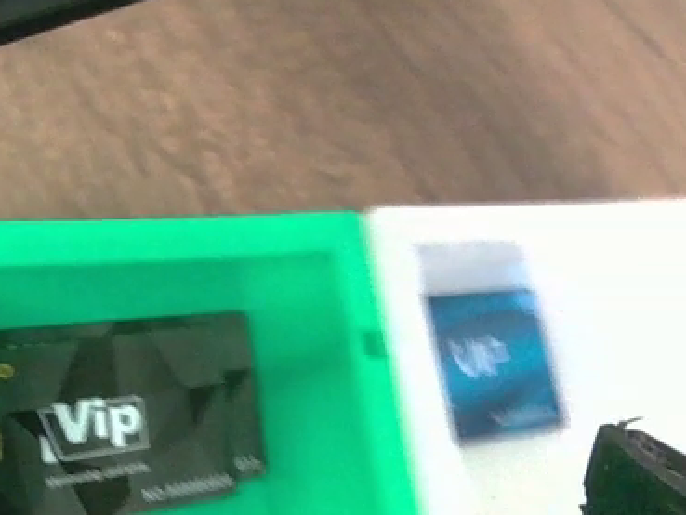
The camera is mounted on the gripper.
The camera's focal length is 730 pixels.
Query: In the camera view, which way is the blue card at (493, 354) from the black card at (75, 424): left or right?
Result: right
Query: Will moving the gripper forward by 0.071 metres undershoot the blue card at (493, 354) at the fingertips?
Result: Yes
